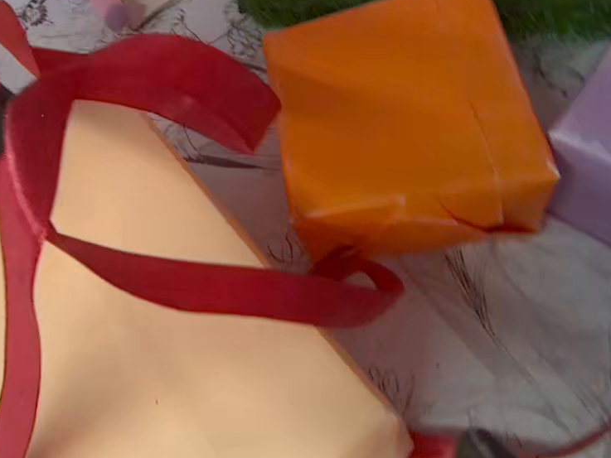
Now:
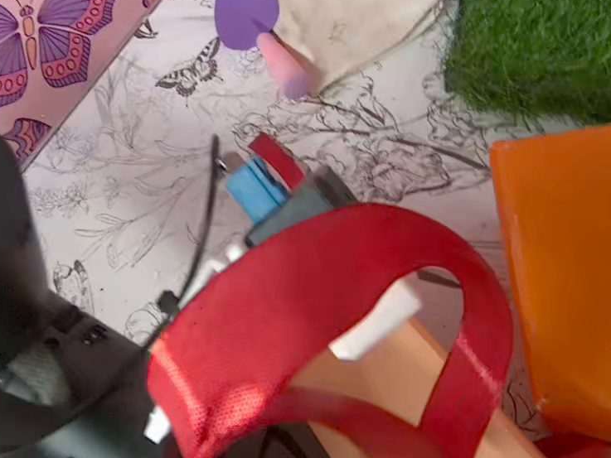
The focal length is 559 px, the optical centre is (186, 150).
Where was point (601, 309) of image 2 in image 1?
[333, 141]
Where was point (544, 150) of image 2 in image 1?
[298, 36]
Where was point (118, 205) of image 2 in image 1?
out of view
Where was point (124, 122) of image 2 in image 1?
out of view
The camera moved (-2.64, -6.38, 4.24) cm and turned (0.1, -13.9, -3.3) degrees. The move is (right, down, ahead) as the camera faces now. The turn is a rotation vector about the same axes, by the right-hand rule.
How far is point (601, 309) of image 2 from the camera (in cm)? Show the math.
Same point in image 1: (333, 141)
Lens distortion: small, but non-square pixels can throw off triangulation
Depth: about 25.1 cm
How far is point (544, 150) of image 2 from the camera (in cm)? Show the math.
Same point in image 1: (298, 36)
Lens distortion: small, but non-square pixels can throw off triangulation
Depth: about 29.9 cm
